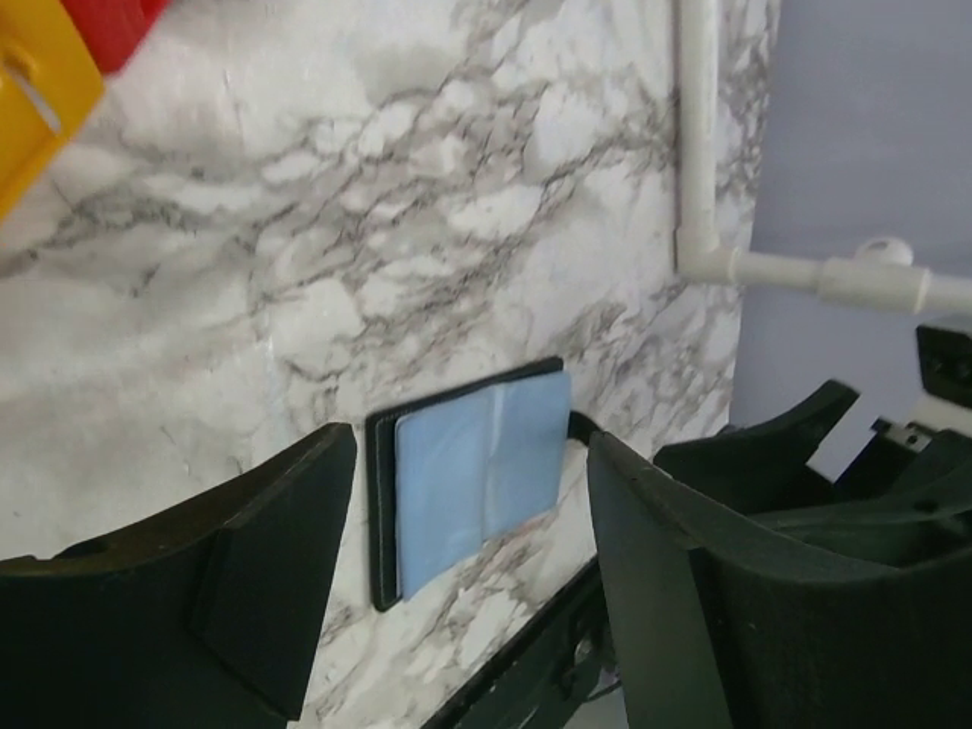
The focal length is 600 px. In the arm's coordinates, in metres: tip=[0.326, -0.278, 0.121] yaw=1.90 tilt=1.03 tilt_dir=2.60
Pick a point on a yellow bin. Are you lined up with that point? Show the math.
Yellow bin: at (52, 84)
Spot straight below the gripper: (236, 371)
Gap right in the picture ≈ -0.055 m
Gap up in the picture ≈ 0.083 m
Picture right, in the arm's axes = (cos(yaw), sin(yaw)) = (cos(1.90), sin(1.90)) = (-0.323, 0.946)
Picture up, in the arm's axes = (-sin(yaw), cos(yaw)) = (-0.946, -0.323)
Move = gap right × picture right + gap up × picture up = -0.055 × (-0.323, 0.946) + 0.083 × (-0.946, -0.323) = (-0.061, -0.079) m
Goal = tip + move = (0.326, -0.278) + (-0.061, -0.079) = (0.265, -0.357) m
Distance to move = √((-0.061)² + (-0.079)²) = 0.100 m
Lined up (within 0.02 m)? 0.100 ≥ 0.02, so no
